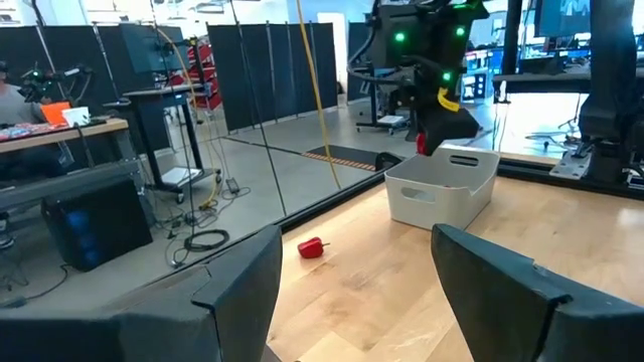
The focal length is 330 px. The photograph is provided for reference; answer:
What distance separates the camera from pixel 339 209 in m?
0.627

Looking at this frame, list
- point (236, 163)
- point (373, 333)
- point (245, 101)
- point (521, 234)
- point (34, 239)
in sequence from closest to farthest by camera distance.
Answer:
point (373, 333) → point (521, 234) → point (34, 239) → point (236, 163) → point (245, 101)

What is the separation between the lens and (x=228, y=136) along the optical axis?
5200 millimetres

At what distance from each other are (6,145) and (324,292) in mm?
2467

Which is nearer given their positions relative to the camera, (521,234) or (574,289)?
(574,289)

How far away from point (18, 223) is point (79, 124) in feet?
5.143

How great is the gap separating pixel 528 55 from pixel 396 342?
1288 millimetres

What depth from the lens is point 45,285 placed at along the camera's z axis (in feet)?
6.968

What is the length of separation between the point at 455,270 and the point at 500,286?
20 mm

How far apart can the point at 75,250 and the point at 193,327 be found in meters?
2.787

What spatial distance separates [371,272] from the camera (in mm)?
442

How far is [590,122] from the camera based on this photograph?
22.15 inches

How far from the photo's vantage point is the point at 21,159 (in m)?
2.523

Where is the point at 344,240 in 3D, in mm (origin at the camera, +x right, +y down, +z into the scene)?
(32, 90, 520)

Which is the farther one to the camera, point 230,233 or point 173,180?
point 173,180

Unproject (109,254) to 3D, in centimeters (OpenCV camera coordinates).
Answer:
(-158.4, 51.8, 237.4)

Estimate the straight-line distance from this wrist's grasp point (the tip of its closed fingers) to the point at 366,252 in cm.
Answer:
38.7

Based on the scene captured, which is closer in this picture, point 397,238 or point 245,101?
point 397,238

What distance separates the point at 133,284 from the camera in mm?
2039

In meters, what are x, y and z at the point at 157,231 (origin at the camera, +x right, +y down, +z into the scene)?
(-1.389, 0.393, 2.694)

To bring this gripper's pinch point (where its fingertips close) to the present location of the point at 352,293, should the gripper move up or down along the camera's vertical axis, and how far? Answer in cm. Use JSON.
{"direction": "down", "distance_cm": 11.7}

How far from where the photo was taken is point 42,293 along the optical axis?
204.4 centimetres

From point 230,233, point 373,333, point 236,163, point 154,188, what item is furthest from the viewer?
point 236,163

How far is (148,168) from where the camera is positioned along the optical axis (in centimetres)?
346.8

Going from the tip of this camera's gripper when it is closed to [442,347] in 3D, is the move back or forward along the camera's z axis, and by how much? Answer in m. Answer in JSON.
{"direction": "forward", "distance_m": 0.209}

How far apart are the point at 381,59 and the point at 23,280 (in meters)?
2.885

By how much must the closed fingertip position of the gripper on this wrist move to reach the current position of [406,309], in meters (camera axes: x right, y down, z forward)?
(0.083, 0.124, 0.262)
